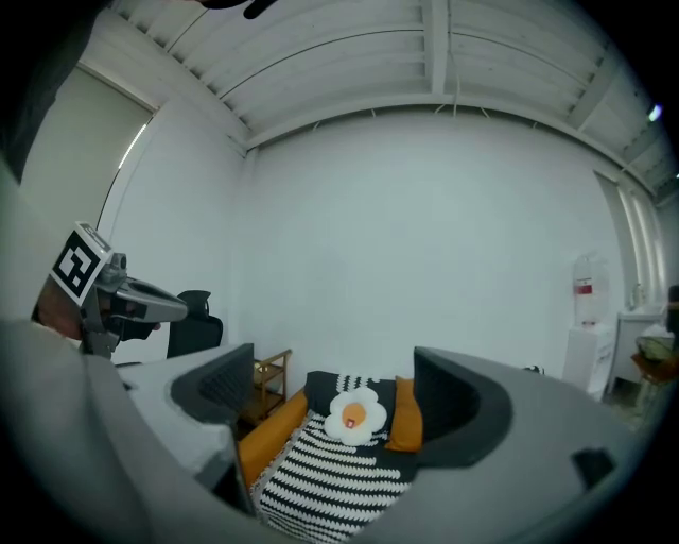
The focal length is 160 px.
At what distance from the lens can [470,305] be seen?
72.1 cm

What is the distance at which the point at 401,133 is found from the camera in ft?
3.241

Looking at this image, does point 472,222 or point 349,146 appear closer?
point 472,222

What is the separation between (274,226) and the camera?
1.231 meters

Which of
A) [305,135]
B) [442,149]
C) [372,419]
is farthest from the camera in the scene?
[305,135]

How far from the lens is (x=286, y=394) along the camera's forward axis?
97.0cm

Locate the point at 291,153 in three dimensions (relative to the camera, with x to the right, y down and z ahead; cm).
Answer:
(-38.7, -115.3, 131.7)

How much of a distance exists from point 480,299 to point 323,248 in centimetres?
101.0

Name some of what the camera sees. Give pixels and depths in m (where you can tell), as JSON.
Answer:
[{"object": "orange square pillow", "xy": [408, 418]}, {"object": "white flower pillow", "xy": [355, 414], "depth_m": 0.665}]

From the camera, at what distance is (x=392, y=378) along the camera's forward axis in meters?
0.800

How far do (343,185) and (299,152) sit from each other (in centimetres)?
65.5

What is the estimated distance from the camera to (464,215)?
2.586 feet

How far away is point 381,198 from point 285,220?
2.381 feet

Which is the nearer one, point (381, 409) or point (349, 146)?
point (381, 409)

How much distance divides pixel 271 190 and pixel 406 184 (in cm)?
112.6

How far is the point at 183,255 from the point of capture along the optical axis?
0.923m

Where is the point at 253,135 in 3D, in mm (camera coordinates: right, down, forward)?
(-844, -1484, 1312)

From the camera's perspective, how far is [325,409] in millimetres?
768
